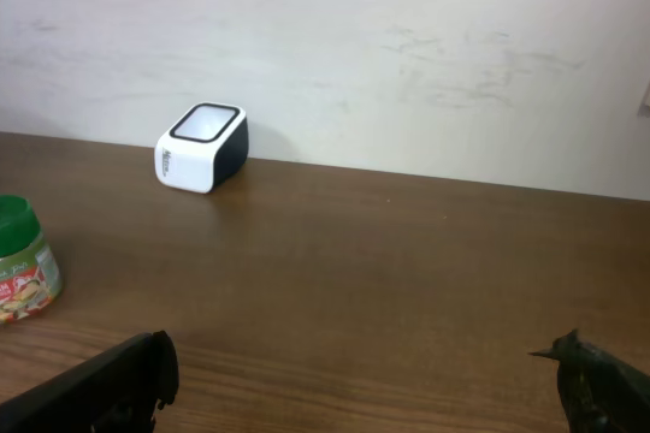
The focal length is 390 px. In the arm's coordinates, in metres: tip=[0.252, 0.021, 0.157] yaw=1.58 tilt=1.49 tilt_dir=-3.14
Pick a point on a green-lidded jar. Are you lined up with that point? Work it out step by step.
Green-lidded jar: at (18, 284)
Where the gripper would land, going straight down: below the image
Offset right in the image: about -0.254 m
Offset up in the image: about 0.165 m
Image right, in the arm's axes = (cos(yaw), sin(yaw)) = (cos(1.58), sin(1.58)) = (-0.009, 1.000)
Image up, in the arm's axes = (-sin(yaw), cos(yaw)) = (-1.000, -0.009)
Move = offset right * image right + offset up * image up = -0.254 * (-0.009, 1.000) + 0.165 * (-1.000, -0.009) = (-0.163, -0.255) m
Goal = tip + move = (0.252, 0.021) + (-0.163, -0.255) = (0.089, -0.234) m
Distance to move = sqrt((-0.163)^2 + (-0.255)^2) = 0.303 m
Lined up (within 0.02 m)? 0.303 >= 0.02, so no
